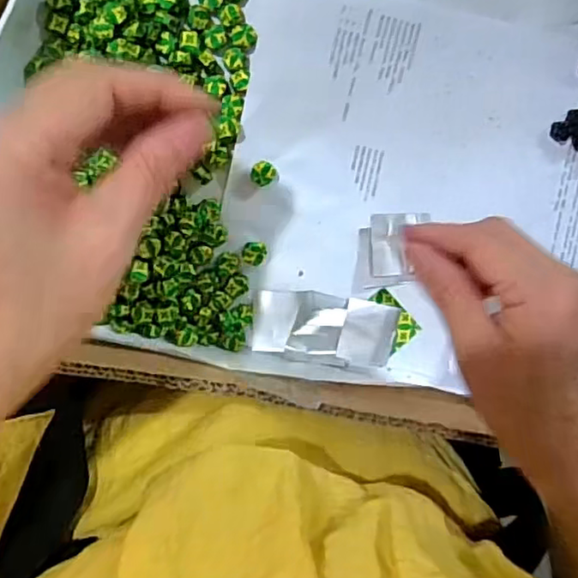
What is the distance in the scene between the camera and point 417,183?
0.332m

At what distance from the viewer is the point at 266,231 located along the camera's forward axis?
326 millimetres

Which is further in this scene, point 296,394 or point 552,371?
point 296,394

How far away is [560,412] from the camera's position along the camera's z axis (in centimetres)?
24.3

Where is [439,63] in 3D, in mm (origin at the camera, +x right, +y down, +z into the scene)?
(85, -128, 314)

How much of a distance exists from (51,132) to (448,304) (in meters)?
0.180

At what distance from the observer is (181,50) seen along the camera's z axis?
28.4cm

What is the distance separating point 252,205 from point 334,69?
8.6 cm

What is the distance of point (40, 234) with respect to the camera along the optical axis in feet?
0.594

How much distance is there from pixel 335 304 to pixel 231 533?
0.544 feet

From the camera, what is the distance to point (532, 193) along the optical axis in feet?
1.102

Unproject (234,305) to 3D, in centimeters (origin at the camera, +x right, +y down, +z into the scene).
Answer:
(-3.0, 0.6, 33.1)

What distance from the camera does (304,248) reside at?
334mm

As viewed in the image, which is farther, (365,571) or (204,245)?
(204,245)

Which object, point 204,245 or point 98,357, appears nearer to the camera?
point 98,357

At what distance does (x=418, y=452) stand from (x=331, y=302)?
0.089 metres

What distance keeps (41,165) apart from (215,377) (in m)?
0.154

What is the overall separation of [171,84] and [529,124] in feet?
0.728

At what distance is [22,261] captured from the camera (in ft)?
0.592

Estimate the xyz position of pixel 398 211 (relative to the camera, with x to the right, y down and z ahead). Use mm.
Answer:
(63, -46, 334)

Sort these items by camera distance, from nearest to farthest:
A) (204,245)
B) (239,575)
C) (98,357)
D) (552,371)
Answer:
(239,575)
(552,371)
(98,357)
(204,245)

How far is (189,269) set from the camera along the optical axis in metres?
0.322

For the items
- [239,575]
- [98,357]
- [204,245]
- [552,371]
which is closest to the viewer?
[239,575]
